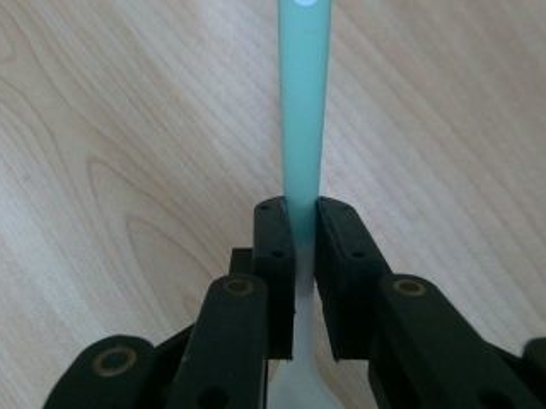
how far away is the surface at (171, 230) from the camera in this shot
Report lengths in cm.
14.8 cm.
If I drew a straight line from the surface at (379, 316) to the surface at (75, 264), how long would it be? Report lengths in cm.
12.7 cm.
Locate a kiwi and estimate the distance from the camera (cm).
This photo doesn't show any kiwi.
